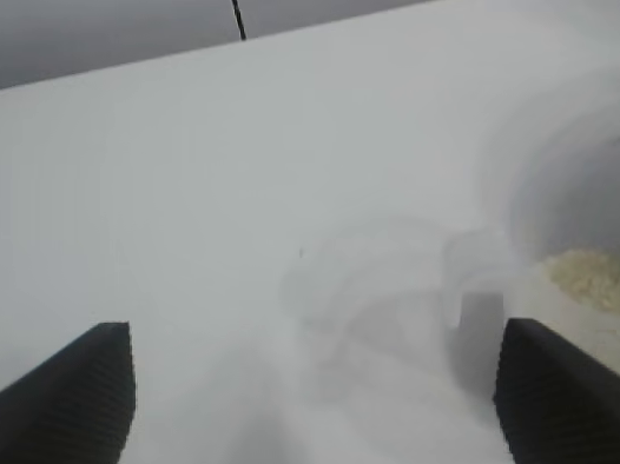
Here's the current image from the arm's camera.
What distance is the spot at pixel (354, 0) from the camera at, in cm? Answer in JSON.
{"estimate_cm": 50.6}
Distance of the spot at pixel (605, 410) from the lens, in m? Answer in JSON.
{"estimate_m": 0.085}
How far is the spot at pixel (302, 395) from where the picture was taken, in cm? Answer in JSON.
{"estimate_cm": 23.7}
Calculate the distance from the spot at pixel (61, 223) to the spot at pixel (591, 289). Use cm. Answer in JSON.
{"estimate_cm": 25.9}
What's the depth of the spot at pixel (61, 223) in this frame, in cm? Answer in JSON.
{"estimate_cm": 32.7}
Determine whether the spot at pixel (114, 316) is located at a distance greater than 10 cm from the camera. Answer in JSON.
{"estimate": true}
